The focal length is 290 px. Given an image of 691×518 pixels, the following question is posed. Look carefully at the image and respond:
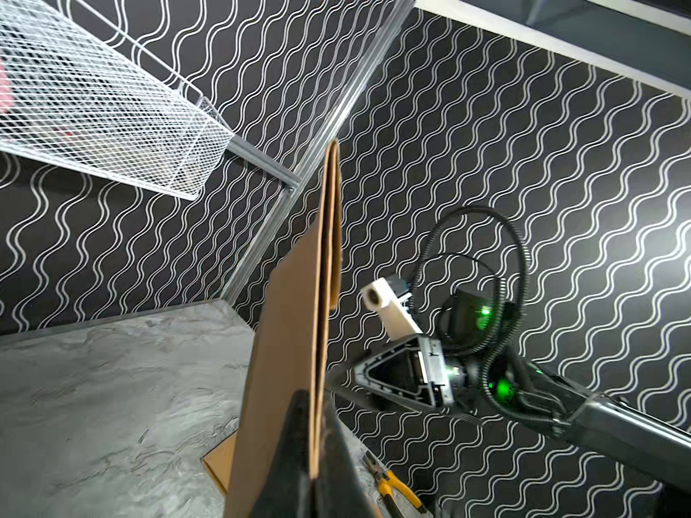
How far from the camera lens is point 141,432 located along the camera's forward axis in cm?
39.8

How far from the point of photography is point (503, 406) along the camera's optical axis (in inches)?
14.02

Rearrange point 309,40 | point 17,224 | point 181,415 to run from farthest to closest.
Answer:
point 309,40, point 181,415, point 17,224

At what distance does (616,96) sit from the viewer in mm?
640

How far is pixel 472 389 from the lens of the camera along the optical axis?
0.325 meters

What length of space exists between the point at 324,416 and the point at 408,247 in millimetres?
702

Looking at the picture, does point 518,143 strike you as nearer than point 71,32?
No

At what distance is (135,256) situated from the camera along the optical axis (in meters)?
0.522

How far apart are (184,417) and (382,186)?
25.59 inches

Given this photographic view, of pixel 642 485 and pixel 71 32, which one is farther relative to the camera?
pixel 642 485

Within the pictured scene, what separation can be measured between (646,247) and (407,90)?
59.6 centimetres

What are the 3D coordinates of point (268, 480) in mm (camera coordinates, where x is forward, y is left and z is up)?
(62, 17, -44)

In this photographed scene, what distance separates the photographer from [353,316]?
0.798 m

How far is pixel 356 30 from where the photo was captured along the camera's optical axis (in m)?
0.706

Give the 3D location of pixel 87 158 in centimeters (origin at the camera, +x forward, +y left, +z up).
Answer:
(24.0, 23.8, 8.7)

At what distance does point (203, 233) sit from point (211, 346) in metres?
0.247

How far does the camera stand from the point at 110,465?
1.129 ft

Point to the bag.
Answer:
(284, 358)
